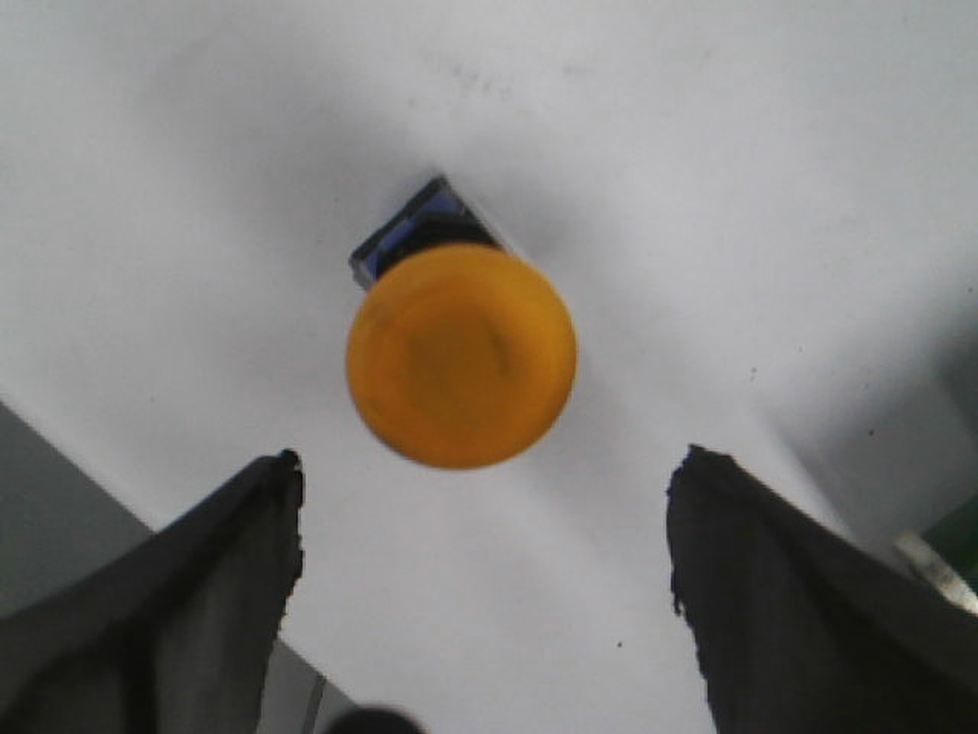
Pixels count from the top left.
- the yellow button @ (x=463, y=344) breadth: 4 cm
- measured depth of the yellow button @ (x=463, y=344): 12 cm
